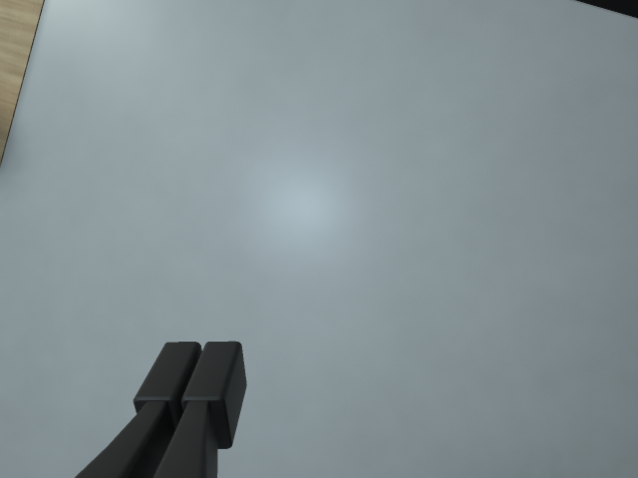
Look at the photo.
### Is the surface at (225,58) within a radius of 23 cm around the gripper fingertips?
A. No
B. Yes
B.

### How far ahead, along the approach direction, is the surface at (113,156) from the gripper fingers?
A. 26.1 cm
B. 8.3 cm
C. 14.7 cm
C.

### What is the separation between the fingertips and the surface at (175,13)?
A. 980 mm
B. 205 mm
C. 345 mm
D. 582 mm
B.

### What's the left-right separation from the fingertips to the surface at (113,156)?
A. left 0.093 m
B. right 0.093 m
A.

